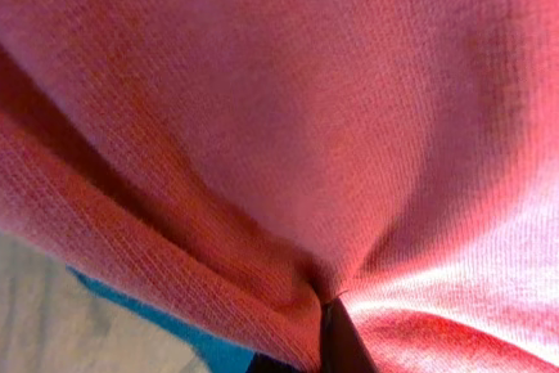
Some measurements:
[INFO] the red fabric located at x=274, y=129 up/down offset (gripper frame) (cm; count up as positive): 3.5
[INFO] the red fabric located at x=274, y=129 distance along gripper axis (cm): 4.1
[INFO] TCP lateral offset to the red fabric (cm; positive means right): -1.0
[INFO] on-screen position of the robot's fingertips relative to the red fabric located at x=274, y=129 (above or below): below
